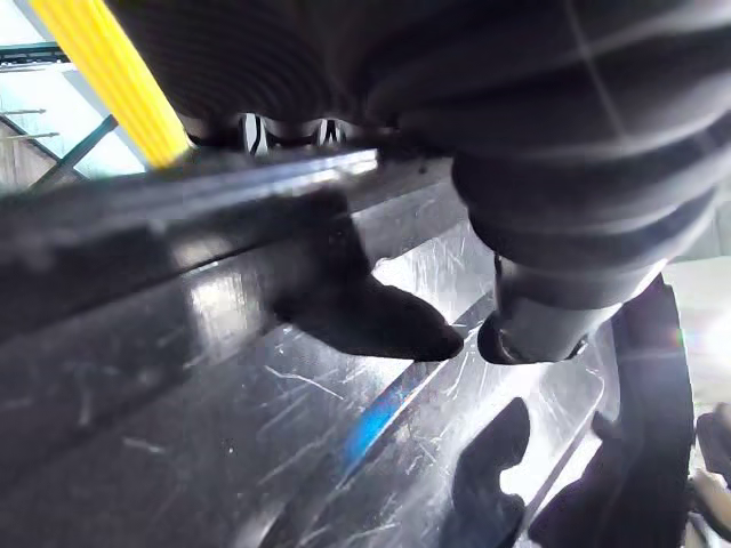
Which is the more faraway one, the surface at (242, 303) or the surface at (668, 225)? Answer in JSON. Answer: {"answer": "surface at (242, 303)"}
Give me the range from the camera to the glossy housing wall near (286, 433). In metres, please. Answer in JSON. Answer: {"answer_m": 0.099}
What distance is the surface at (529, 347) from the camera at in metres? Answer in JSON. Answer: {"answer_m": 0.096}
From where this photo was taken, how far away is the surface at (520, 256) in metres? Answer in JSON. Answer: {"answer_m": 0.070}
Under 0.06 m from the camera, the surface at (233, 425)? Answer in JSON. Answer: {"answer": false}
Depth estimate for the surface at (633, 244), please. In metres, please. Answer in JSON. Answer: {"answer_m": 0.059}
I want to know how far the surface at (223, 467) is from the camera. In metres, please. Answer in JSON. Answer: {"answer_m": 0.090}
